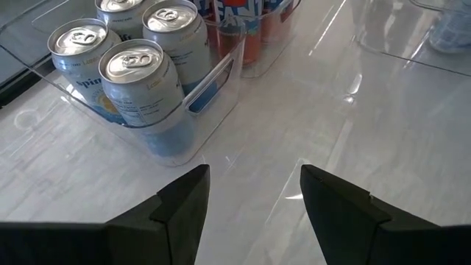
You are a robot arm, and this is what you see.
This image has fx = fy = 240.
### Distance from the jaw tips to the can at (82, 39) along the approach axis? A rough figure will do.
0.14 m

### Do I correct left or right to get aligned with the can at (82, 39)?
left

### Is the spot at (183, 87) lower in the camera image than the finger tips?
no

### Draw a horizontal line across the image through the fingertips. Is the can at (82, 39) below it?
no

